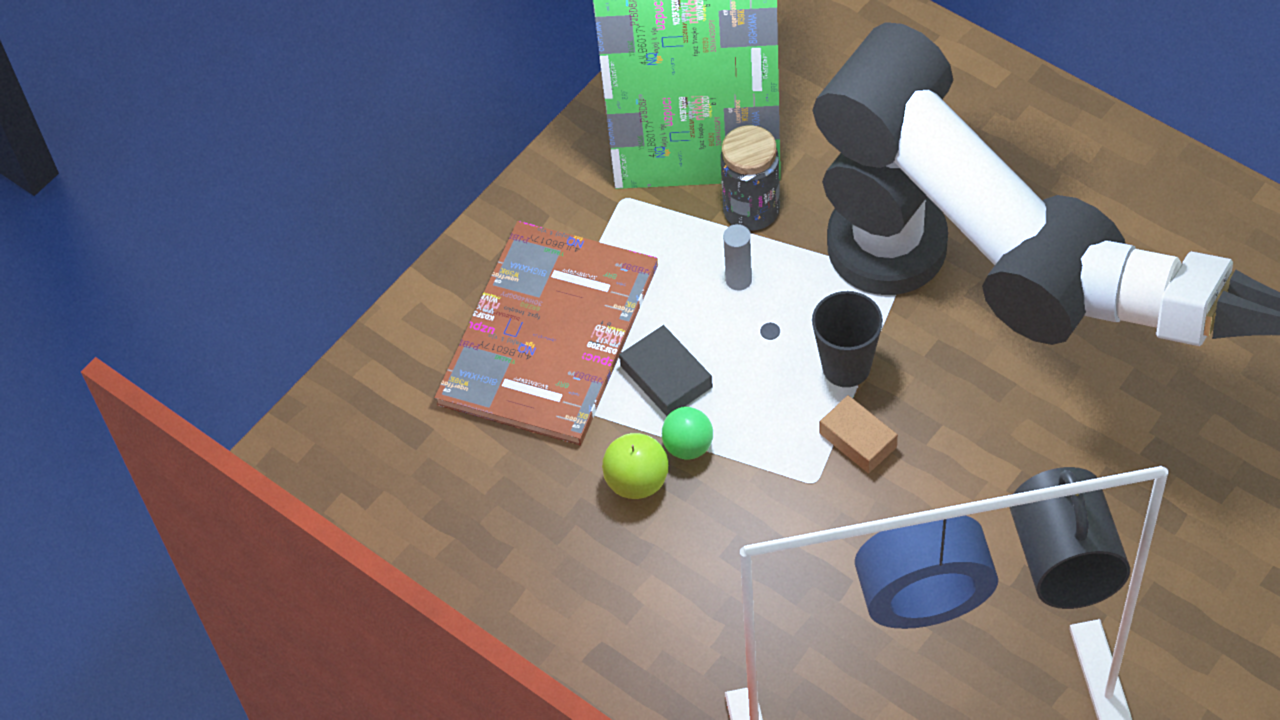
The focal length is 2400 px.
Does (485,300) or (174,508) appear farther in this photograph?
(485,300)

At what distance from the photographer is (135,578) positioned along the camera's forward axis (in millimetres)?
3375

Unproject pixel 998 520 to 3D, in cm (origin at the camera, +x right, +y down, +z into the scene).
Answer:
(36.2, 16.2, 242.5)

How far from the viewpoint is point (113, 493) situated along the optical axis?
345.3 centimetres

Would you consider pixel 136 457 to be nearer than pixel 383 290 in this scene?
Yes

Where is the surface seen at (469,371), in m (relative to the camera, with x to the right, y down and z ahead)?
(-0.181, 0.012, 2.542)

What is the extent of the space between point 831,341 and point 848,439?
125mm

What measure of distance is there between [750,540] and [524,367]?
312mm

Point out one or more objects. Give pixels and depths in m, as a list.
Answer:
- ball (687, 433): 2.443 m
- mug (1070, 542): 1.962 m

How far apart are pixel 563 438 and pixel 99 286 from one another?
1380 millimetres

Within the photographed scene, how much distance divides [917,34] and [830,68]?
380 millimetres

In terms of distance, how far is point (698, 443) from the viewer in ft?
8.031

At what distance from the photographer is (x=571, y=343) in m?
2.553

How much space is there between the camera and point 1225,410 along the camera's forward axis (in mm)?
2478

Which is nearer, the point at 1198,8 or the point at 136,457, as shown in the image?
the point at 136,457

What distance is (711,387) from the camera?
2.527 meters

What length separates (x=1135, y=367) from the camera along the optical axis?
2.512 meters

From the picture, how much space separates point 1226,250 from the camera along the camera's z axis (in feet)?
8.480
